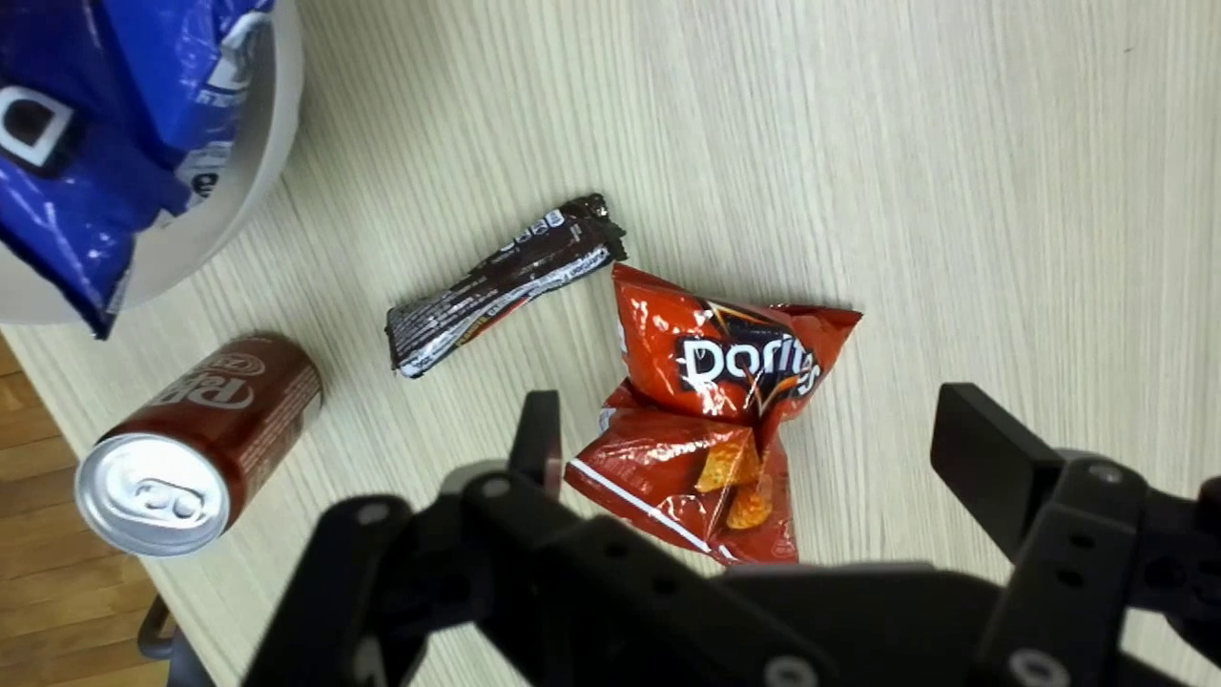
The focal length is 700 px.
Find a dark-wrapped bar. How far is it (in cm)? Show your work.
Pixel: (505, 287)
Edge pixels: (389, 348), (611, 221)
Size in pixels = sqrt((611 - 389)**2 + (348 - 221)**2) = 256 px
Actual size ~ 12.1 cm
Distance = focal length * actual size / size in pixels = 700 * 12.1 / 256 = 33.1 cm
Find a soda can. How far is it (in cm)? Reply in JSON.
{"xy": [205, 443], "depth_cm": 26.4}
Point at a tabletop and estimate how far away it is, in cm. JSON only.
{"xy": [963, 191], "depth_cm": 34.4}
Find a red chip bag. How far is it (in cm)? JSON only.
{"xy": [701, 405], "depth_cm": 31.0}
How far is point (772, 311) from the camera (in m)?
0.313
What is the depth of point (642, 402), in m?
0.326
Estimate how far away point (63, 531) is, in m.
1.236
